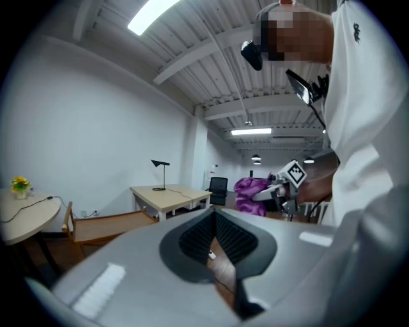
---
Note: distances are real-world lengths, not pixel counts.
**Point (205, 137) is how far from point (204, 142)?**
0.14m

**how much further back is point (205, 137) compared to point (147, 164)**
0.94m

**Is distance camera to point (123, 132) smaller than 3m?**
yes

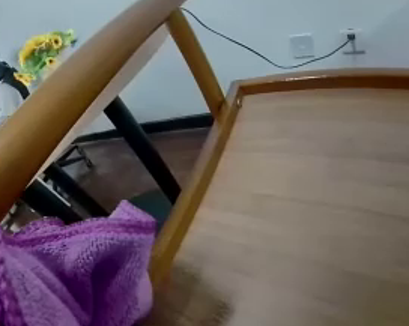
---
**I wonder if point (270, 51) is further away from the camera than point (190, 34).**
yes

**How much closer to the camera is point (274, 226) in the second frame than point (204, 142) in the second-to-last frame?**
2.11m

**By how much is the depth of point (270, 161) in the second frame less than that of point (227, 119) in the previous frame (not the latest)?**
2.41m

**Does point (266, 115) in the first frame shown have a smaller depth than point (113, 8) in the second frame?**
no

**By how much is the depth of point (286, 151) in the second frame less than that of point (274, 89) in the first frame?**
1.09m

